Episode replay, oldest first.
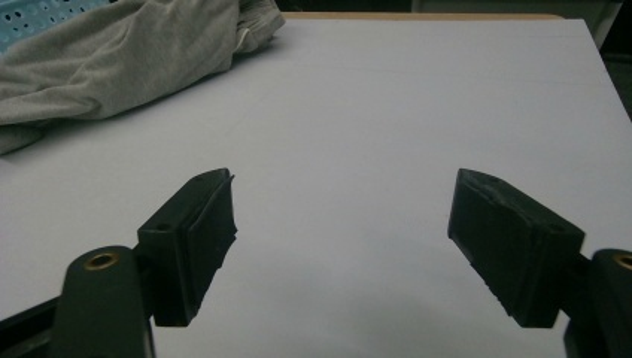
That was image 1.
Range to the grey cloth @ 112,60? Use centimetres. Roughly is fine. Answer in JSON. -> {"estimate_cm": 27}
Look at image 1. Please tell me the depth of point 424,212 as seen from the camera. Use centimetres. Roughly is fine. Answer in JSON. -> {"estimate_cm": 18}
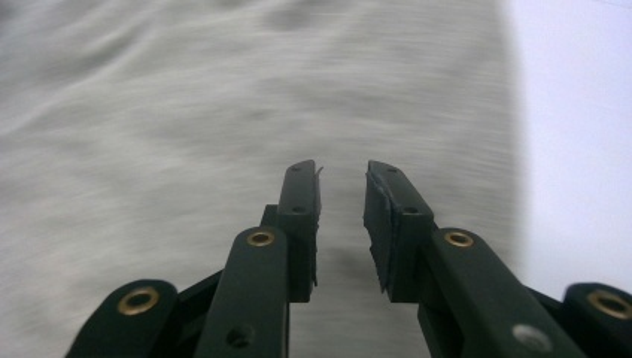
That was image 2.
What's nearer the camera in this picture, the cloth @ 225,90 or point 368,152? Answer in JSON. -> {"estimate": "point 368,152"}
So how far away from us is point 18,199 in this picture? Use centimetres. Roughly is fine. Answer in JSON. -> {"estimate_cm": 16}
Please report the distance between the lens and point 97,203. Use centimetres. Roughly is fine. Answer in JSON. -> {"estimate_cm": 15}
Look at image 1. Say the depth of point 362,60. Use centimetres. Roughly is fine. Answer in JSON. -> {"estimate_cm": 34}
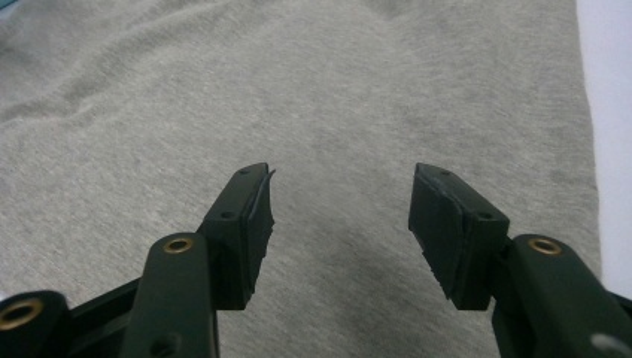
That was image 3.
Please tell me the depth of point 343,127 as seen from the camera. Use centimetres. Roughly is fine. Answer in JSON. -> {"estimate_cm": 16}
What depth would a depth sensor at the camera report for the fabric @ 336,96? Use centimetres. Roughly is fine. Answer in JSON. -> {"estimate_cm": 18}
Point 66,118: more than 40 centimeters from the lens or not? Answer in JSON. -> {"estimate": false}
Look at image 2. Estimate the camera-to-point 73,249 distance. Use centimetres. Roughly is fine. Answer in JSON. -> {"estimate_cm": 14}
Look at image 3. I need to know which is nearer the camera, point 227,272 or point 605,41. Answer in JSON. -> {"estimate": "point 227,272"}
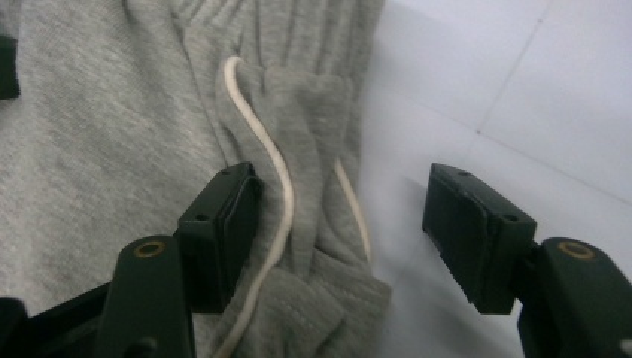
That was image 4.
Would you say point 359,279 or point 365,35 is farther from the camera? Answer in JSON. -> {"estimate": "point 365,35"}
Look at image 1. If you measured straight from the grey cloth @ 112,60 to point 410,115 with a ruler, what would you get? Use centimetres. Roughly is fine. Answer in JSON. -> {"estimate_cm": 25}
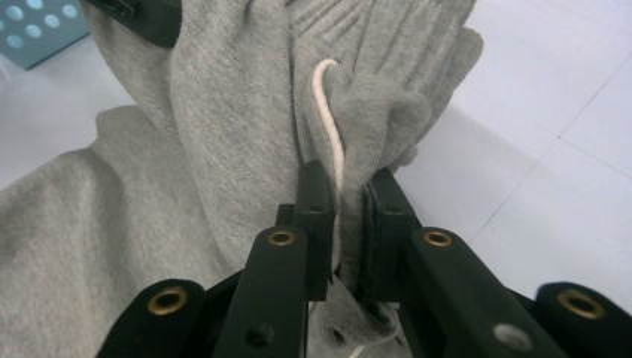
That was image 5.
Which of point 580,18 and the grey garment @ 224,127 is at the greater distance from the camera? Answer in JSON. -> {"estimate": "point 580,18"}
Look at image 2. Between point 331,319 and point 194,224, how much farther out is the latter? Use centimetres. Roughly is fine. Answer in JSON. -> {"estimate_cm": 2}
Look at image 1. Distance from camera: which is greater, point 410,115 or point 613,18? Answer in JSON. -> {"estimate": "point 613,18"}
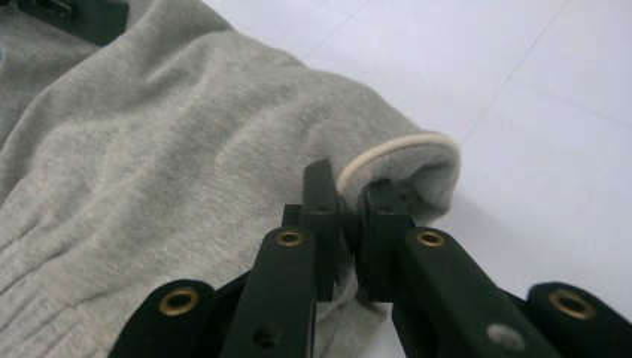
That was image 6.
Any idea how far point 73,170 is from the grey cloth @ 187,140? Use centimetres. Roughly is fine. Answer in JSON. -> {"estimate_cm": 7}
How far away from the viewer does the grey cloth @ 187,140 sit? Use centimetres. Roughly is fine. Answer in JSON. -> {"estimate_cm": 12}
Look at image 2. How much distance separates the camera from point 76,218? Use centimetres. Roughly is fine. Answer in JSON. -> {"estimate_cm": 15}
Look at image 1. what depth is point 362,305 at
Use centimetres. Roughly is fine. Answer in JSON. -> {"estimate_cm": 14}
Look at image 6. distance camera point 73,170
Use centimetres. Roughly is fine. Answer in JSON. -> {"estimate_cm": 15}
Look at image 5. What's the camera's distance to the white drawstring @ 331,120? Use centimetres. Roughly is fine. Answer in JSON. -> {"estimate_cm": 9}
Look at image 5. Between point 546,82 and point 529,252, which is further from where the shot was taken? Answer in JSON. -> {"estimate": "point 546,82"}
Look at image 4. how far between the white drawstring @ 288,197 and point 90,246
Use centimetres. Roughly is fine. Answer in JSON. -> {"estimate_cm": 6}
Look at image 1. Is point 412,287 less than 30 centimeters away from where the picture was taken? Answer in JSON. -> {"estimate": true}
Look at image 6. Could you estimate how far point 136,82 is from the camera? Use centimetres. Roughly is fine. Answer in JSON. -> {"estimate_cm": 17}
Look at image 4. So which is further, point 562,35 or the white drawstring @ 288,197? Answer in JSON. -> {"estimate": "point 562,35"}
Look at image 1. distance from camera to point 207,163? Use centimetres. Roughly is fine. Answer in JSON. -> {"estimate_cm": 23}
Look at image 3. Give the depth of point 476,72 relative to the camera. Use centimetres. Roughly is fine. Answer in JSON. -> {"estimate_cm": 18}
